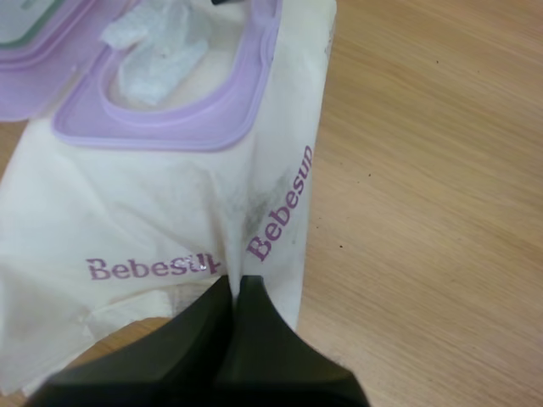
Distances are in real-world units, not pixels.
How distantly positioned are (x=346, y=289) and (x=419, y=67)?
0.647 ft

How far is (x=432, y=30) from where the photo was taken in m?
0.292

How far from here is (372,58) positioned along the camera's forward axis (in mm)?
262

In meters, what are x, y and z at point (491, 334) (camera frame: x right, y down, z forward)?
(0.118, 0.073, 0.181)

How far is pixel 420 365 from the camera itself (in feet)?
0.549

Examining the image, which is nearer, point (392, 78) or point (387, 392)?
point (387, 392)

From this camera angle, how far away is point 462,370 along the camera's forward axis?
17.0cm

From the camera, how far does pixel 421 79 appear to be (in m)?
0.261

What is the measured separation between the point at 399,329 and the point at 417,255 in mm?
45

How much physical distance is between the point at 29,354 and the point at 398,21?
342 millimetres

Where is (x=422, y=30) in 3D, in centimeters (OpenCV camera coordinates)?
(12.8, -15.2, 28.8)

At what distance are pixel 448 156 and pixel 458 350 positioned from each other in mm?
128

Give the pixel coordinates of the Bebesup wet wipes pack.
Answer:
(153, 229)

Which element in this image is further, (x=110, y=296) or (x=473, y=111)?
(x=473, y=111)

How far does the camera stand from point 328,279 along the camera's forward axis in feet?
0.586

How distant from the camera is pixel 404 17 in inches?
11.52

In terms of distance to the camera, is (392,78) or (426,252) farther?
(392,78)

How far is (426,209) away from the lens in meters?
0.209
